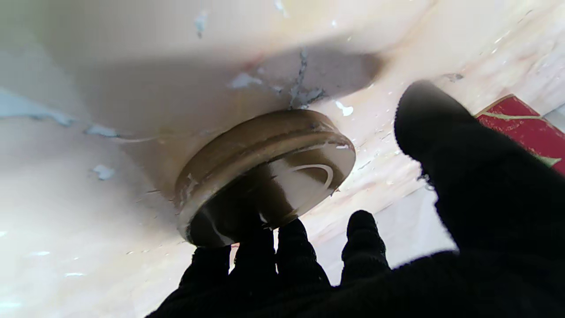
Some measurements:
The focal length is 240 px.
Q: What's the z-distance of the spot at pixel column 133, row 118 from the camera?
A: Approx. 69 mm
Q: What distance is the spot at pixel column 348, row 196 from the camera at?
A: Approx. 264 mm
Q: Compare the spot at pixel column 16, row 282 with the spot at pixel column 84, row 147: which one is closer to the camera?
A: The spot at pixel column 84, row 147
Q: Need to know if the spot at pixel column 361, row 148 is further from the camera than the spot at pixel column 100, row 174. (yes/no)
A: Yes
